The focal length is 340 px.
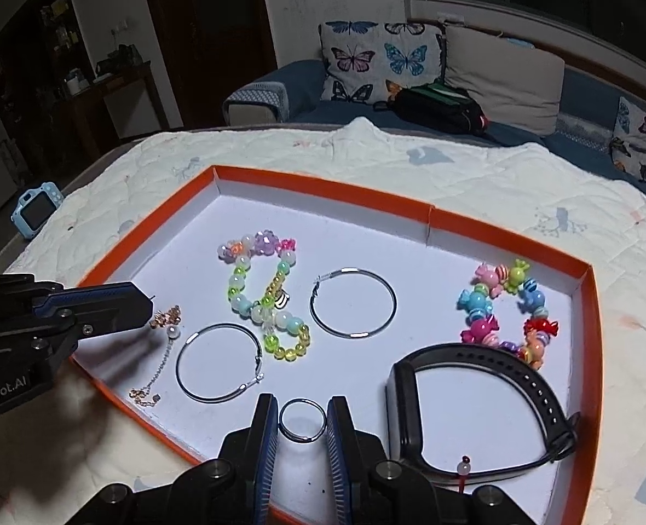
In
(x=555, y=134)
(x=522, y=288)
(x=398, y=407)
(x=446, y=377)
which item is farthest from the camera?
(x=555, y=134)

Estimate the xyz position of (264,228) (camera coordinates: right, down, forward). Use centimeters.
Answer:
(-4.3, -2.6, 24.6)

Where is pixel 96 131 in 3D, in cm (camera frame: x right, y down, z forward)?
(-196.6, -127.5, 235.1)

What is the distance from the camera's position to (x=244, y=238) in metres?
0.22

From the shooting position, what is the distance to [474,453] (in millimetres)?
122

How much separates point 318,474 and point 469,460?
68mm

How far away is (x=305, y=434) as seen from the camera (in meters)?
0.14

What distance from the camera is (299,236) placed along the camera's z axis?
0.24 m

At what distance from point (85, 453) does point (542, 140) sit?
5.648 feet

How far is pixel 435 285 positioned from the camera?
19.5cm

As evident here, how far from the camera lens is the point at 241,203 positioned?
0.27m

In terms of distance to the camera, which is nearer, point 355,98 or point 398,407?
point 398,407

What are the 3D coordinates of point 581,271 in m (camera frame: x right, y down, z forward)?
(0.166, -0.002, 0.170)

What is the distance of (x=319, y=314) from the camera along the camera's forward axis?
0.18 m

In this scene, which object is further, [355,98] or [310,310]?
[355,98]

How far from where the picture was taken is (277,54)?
1.79 metres

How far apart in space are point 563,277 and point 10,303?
322 mm

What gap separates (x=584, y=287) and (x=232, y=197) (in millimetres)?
276

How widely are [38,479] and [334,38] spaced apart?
1.85 metres

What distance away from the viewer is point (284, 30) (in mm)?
1663

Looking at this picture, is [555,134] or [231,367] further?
[555,134]

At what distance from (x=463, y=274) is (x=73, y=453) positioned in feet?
0.85

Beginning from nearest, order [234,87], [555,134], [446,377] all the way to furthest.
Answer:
[446,377], [555,134], [234,87]
